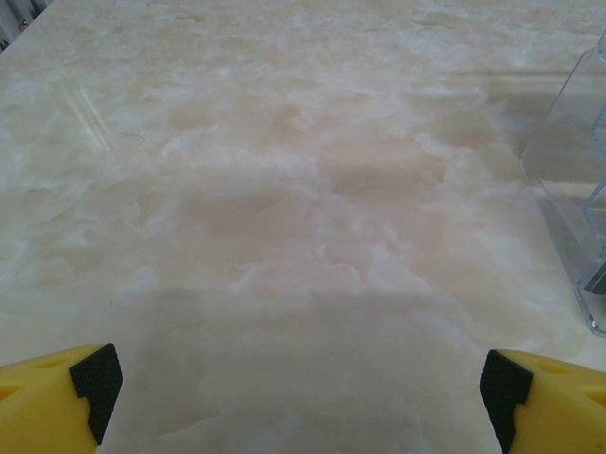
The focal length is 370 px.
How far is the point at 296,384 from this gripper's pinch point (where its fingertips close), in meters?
0.054

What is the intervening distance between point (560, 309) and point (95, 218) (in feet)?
0.736

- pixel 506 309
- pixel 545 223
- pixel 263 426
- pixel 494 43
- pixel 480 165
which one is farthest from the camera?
pixel 494 43

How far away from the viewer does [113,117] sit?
24.7cm

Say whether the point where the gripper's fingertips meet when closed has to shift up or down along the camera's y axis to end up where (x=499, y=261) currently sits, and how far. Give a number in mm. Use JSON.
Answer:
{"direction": "up", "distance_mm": 20}

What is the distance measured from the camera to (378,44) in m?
0.291

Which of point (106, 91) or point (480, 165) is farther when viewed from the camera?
point (106, 91)

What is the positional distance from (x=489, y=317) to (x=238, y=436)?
110 mm

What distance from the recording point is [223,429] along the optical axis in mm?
133

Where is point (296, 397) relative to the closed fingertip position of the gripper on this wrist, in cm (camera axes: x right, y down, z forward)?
(-0.1, 2.9, 4.5)

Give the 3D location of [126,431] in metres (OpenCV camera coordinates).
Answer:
(-0.062, 0.073, 0.134)

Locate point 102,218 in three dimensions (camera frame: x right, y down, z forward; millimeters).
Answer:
(-102, -6, 195)

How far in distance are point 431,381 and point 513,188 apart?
0.384 ft

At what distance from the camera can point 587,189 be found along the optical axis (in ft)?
0.638

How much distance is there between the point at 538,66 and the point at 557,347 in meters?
0.215

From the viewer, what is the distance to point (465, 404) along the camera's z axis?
135mm

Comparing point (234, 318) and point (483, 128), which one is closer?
point (234, 318)

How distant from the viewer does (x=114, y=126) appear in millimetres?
241

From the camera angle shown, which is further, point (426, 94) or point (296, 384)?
point (426, 94)

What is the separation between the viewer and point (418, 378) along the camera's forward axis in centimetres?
14.1

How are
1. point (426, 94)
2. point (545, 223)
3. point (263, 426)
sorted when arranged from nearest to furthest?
point (263, 426) < point (545, 223) < point (426, 94)

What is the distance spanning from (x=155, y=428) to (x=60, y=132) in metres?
0.200

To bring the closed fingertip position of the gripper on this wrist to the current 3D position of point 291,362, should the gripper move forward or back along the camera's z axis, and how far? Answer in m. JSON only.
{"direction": "forward", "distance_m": 0.053}

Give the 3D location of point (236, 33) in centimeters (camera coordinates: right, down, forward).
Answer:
(-5.1, -16.5, 31.0)

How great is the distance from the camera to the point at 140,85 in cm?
26.8

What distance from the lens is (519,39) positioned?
289 mm

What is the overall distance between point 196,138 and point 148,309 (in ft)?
0.375
